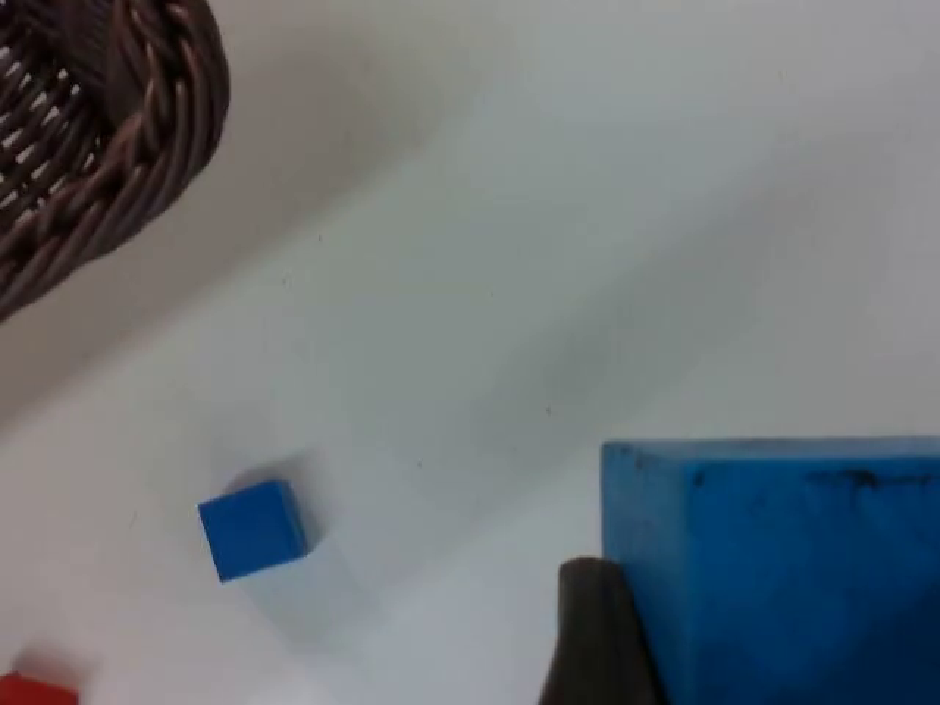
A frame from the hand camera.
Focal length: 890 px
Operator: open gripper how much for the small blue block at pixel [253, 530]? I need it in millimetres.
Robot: 32 millimetres
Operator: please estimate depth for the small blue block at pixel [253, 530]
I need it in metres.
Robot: 0.311 metres
